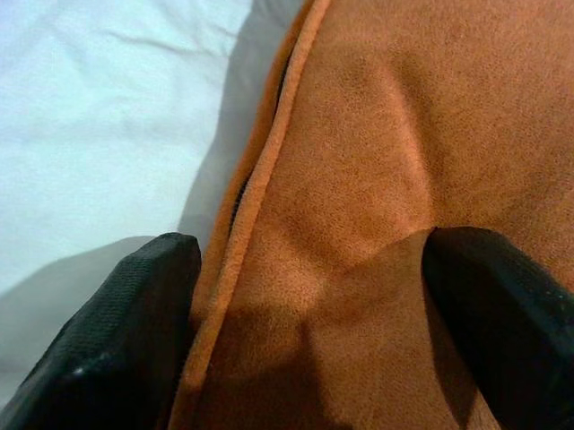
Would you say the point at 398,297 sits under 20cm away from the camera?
yes
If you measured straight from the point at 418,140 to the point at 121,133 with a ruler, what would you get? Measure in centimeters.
9.3cm
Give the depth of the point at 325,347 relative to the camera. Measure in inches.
3.4in
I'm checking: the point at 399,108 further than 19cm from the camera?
no
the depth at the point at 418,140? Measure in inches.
3.9in
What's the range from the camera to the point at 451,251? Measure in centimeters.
8.4cm
